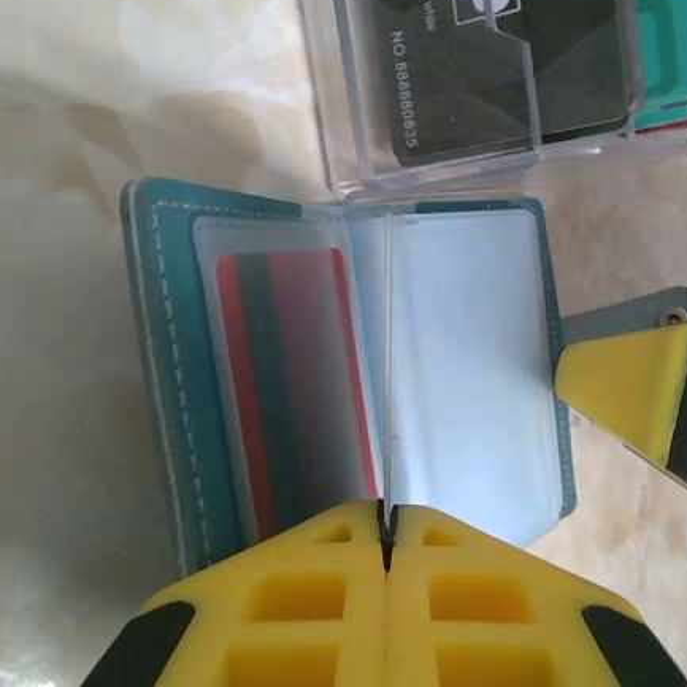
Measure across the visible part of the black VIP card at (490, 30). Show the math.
Physical size ≈ 5.5 cm
Opposite edges: (376, 46), (620, 13)
Size in the image = √((620 − 376)² + (46 − 13)²) = 246 px
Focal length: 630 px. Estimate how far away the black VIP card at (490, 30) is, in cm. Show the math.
Distance = focal length × physical size / size in the image = 630 × 5.5 / 246 = 14.1 cm
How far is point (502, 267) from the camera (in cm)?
17.0
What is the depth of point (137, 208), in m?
0.088
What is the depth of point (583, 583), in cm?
6.8
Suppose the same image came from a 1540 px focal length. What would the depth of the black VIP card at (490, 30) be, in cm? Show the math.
Distance = focal length × physical size / size in the image = 1540 × 5.5 / 246 = 34.4 cm
